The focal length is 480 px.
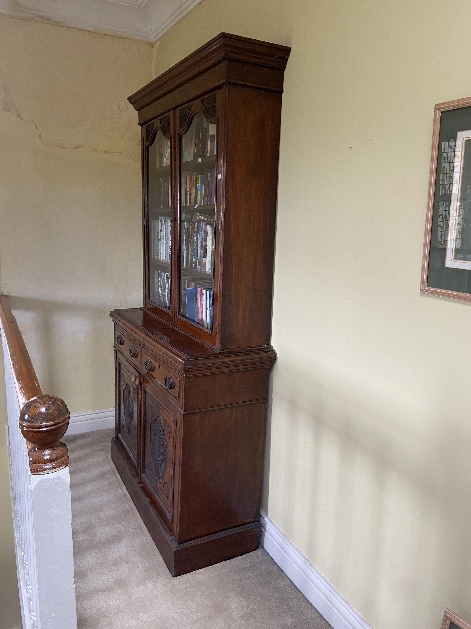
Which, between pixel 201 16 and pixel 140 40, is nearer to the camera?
pixel 201 16

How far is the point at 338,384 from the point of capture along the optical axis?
5.36ft

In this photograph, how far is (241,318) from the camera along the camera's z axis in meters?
1.89

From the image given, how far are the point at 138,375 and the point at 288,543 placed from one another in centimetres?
100

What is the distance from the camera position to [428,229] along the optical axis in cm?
125

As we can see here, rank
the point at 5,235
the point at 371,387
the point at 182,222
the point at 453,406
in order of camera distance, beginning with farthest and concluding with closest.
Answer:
the point at 5,235 > the point at 182,222 > the point at 371,387 > the point at 453,406

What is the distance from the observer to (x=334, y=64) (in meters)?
1.57

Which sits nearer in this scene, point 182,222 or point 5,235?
point 182,222

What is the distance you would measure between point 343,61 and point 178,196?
90 centimetres

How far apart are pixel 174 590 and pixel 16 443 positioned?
3.16ft

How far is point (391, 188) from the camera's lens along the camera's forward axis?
139cm

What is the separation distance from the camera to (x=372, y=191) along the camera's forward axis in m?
1.46

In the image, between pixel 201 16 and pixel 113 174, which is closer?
pixel 201 16

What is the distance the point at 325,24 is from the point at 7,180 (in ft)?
6.52

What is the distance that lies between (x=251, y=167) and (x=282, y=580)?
1.63 metres

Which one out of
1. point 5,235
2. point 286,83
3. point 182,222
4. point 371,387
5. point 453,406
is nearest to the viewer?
point 453,406

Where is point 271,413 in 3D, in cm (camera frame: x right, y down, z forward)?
(15, 42, 203)

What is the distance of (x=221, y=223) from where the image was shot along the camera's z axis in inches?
70.1

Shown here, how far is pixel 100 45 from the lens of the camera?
2893 millimetres

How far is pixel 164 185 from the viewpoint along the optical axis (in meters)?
2.34

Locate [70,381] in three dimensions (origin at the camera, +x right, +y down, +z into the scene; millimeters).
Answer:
(-1070, 433, 3107)

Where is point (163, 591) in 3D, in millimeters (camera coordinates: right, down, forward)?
(-275, 1064, 1840)

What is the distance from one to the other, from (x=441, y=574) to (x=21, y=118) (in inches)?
115
